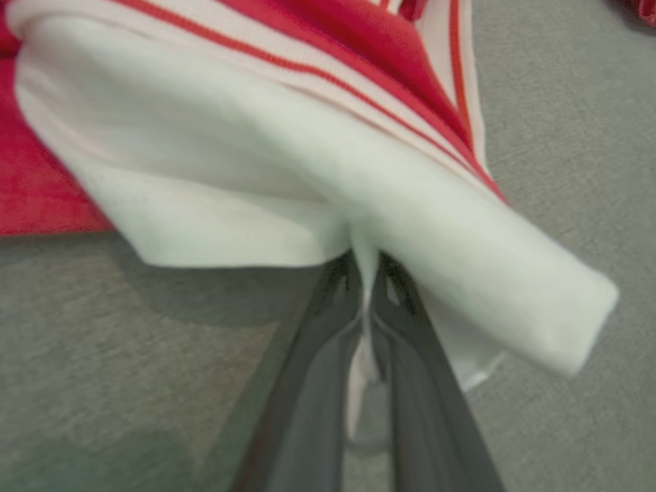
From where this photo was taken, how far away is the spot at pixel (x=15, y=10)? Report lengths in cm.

The spot at pixel (x=15, y=10) sits about 8.4 cm away.

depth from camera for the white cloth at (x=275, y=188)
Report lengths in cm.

About 9.8 cm from the camera.

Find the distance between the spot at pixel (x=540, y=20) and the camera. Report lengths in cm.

Maybe 23.2 cm.

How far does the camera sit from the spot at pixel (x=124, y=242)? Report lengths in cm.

The camera is 10.7 cm from the spot at pixel (x=124, y=242).

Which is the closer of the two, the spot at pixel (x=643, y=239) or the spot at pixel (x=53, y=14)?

The spot at pixel (x=53, y=14), it seems.

